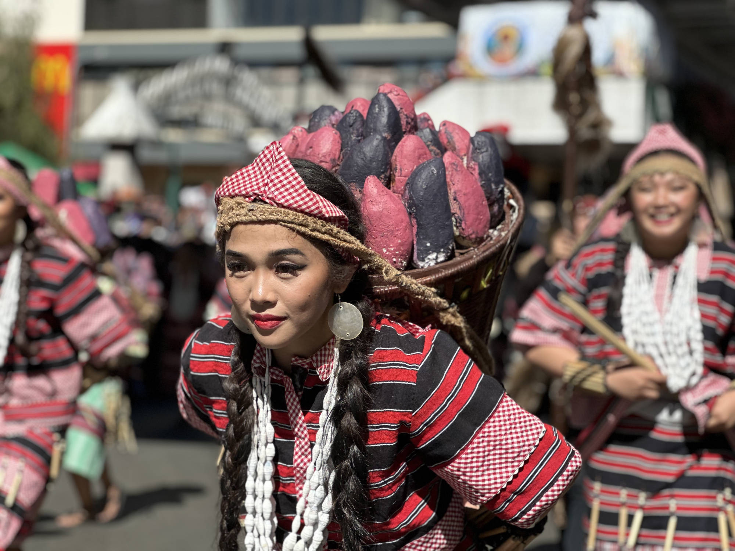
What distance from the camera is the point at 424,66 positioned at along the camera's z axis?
76.8ft

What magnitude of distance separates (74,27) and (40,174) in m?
26.5

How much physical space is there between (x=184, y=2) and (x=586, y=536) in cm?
2794

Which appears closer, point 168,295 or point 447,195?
point 447,195

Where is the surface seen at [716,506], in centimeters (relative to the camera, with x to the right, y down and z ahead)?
(115, 76, 278)

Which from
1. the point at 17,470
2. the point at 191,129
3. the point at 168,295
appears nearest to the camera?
the point at 17,470

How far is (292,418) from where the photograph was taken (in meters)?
1.96

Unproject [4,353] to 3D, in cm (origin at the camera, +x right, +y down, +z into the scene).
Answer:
(-142, 31, 330)

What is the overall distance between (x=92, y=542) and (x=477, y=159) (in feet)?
12.6

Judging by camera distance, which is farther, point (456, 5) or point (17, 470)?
point (456, 5)

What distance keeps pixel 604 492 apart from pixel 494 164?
4.50 ft

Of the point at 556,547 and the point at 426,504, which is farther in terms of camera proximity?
the point at 556,547

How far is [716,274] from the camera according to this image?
283 cm

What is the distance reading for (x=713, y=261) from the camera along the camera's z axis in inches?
113

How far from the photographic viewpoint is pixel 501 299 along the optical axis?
25.7 feet

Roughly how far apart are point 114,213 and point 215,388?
32.8 feet

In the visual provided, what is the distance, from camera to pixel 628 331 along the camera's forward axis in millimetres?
2867

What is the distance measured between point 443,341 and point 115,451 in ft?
19.2

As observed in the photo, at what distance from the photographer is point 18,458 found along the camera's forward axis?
10.5ft

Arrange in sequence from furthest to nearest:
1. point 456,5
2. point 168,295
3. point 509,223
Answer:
point 456,5
point 168,295
point 509,223

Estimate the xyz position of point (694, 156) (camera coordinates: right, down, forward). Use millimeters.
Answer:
(1155, -421, 2977)

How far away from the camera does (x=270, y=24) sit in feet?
89.9

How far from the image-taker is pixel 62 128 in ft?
91.6
